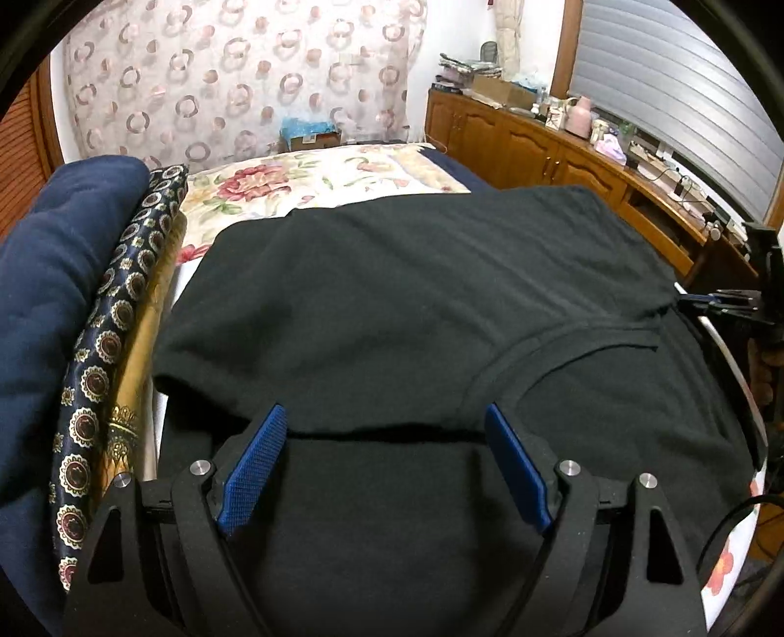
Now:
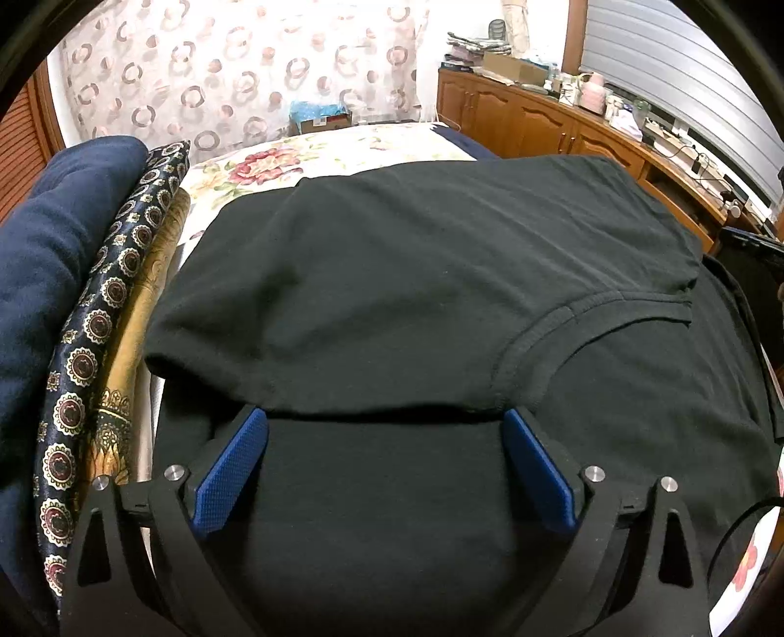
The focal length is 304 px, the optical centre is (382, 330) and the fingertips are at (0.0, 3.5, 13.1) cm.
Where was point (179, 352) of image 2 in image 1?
[185, 372]
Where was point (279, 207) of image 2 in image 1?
[273, 238]
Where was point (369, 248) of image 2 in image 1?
[359, 284]
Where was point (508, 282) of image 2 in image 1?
[481, 315]
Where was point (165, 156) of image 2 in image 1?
[165, 179]
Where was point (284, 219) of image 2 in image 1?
[278, 250]
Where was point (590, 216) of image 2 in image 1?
[565, 248]
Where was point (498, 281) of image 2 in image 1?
[472, 314]
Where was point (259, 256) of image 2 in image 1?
[255, 285]
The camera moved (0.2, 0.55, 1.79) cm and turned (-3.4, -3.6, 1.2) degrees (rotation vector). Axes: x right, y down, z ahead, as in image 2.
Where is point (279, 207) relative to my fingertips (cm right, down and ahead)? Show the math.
Same point in image 1: (273, 238)
Lens distortion: too large to triangulate
Depth ≈ 17.9 cm
Right of the camera ≈ -6.7 cm
Down from the camera ≈ -8.0 cm
Offset = (right, down, depth) − fingertips = (-6.7, -8.0, 17.9) − (0.0, 3.5, 13.1) = (-6.7, -11.5, 4.8) cm
Between the fingers? no
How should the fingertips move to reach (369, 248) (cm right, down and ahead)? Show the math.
Same point in image 1: (359, 284)
Lens distortion: too large to triangulate
Depth ≈ 16.3 cm
Right of the camera = (x − centre x) × depth / focal length = (369 − 382) × 16.3 / 304 = -0.7 cm
Down from the camera = (y − centre y) × depth / focal length = (248 − 330) × 16.3 / 304 = -4.4 cm
Offset = (right, down, depth) − fingertips = (-0.7, -4.4, 16.3) − (0.0, 3.5, 13.1) = (-0.7, -7.9, 3.2) cm
Between the fingers? no
